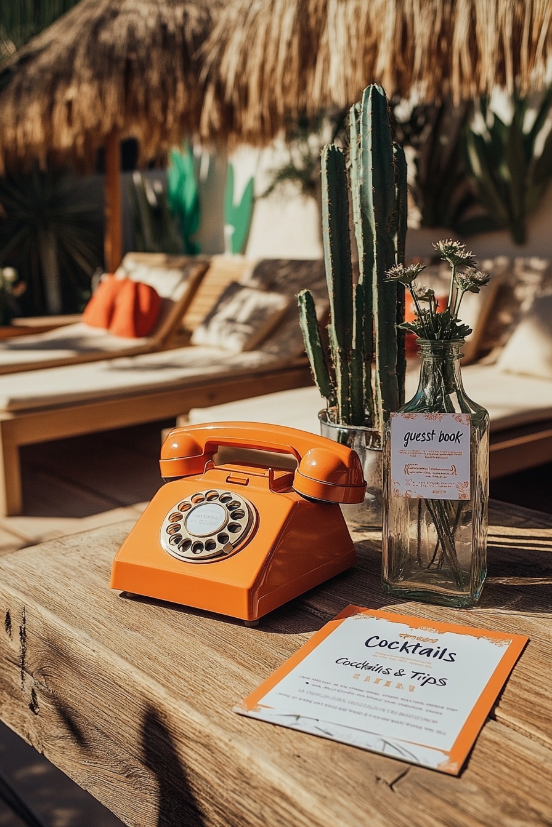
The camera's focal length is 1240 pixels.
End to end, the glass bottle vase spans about 19.6 cm.
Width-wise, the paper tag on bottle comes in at 6.4 cm.
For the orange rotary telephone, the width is 21.1 cm.
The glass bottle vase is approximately 7.7 cm in width.
